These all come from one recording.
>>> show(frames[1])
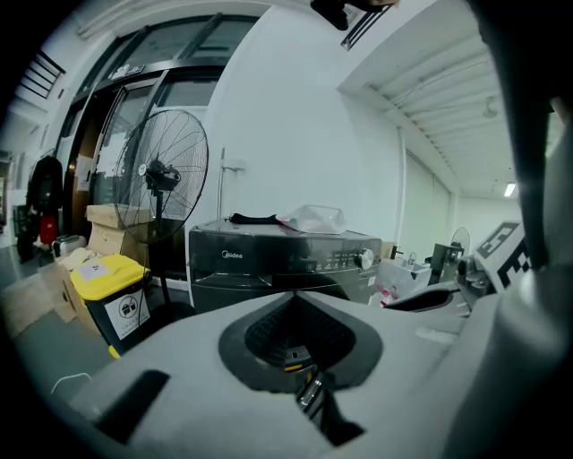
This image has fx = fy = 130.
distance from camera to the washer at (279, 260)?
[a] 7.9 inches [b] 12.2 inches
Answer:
b
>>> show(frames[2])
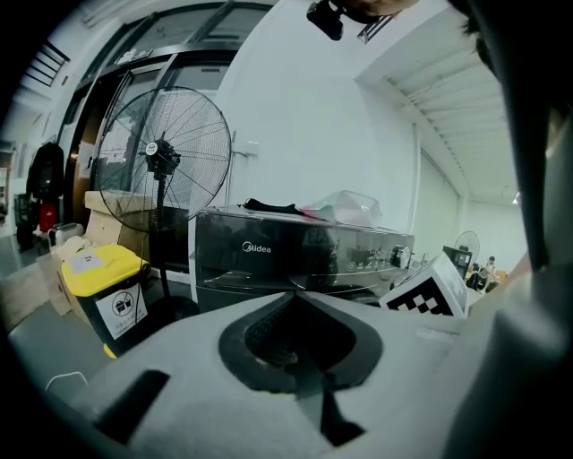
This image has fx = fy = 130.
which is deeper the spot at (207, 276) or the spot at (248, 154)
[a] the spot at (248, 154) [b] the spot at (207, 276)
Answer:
a
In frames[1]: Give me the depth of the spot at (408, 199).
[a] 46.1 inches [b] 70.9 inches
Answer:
b
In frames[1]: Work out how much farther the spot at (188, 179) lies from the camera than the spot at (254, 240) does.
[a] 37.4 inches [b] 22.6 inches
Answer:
b
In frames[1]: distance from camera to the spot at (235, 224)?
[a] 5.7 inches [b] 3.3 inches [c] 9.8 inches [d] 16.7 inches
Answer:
d
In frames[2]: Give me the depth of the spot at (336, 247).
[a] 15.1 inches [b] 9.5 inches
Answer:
b
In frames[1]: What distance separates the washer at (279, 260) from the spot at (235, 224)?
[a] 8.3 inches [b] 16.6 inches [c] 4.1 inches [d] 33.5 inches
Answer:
a
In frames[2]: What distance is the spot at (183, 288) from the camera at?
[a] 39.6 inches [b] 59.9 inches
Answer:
a
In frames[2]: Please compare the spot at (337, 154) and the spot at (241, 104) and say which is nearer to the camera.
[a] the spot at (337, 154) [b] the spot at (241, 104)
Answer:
b
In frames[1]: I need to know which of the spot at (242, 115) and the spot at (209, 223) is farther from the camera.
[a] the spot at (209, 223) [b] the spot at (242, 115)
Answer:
b
